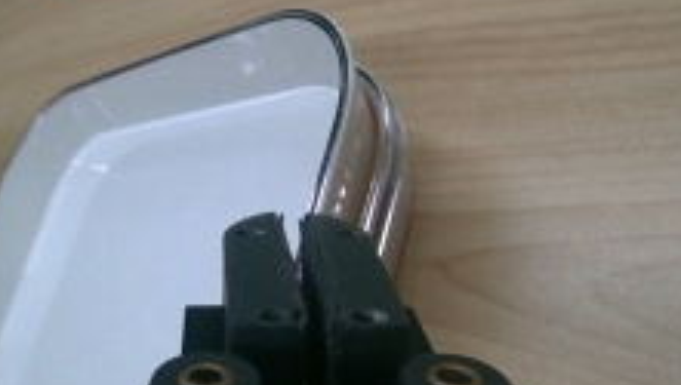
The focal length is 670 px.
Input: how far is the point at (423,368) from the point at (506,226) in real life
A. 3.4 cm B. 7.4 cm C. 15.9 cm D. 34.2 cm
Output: B.
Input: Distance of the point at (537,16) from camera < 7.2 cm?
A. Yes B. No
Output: B.
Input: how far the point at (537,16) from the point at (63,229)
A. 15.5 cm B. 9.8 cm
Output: A.
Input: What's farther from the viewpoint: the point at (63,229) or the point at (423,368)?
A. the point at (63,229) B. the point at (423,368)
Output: A.
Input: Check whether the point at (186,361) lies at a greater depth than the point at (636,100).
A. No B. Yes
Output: A.
